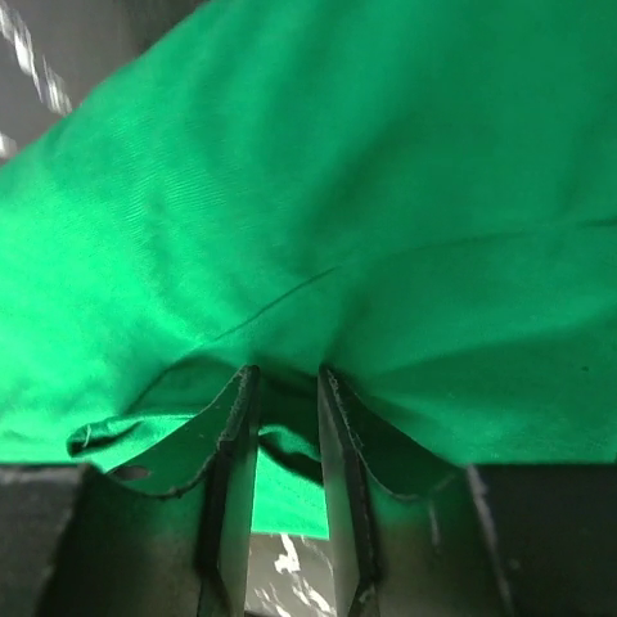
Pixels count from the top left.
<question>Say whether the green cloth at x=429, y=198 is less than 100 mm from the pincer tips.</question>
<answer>Yes</answer>
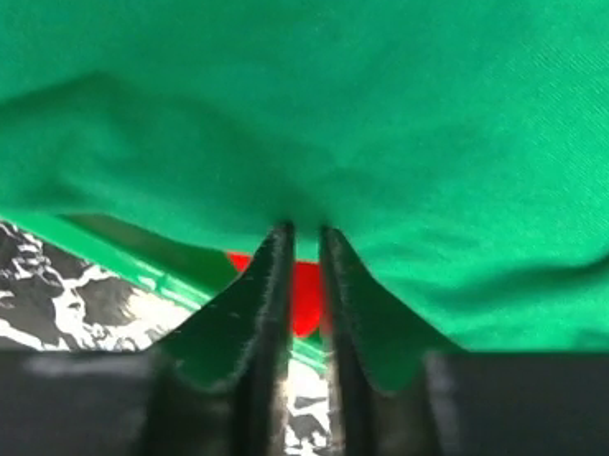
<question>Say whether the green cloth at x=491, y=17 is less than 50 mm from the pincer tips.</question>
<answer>No</answer>
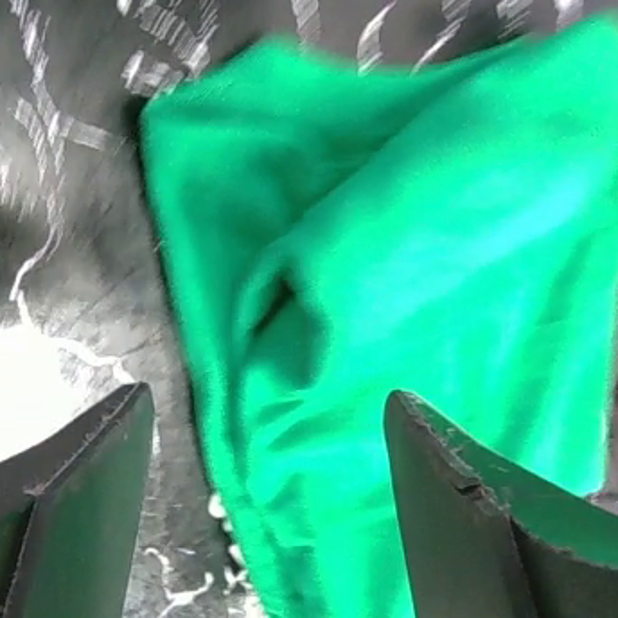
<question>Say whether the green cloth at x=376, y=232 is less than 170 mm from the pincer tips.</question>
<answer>Yes</answer>
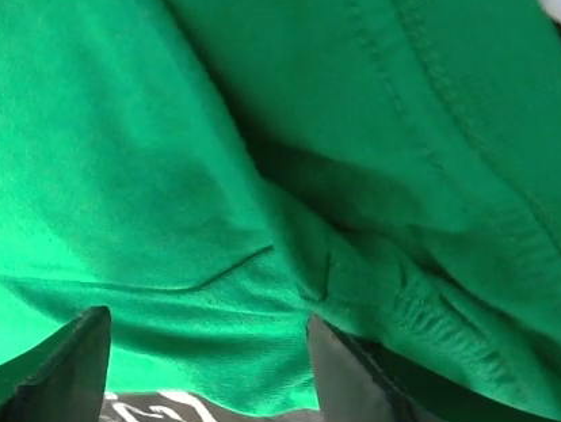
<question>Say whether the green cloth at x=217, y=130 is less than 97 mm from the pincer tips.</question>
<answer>Yes</answer>
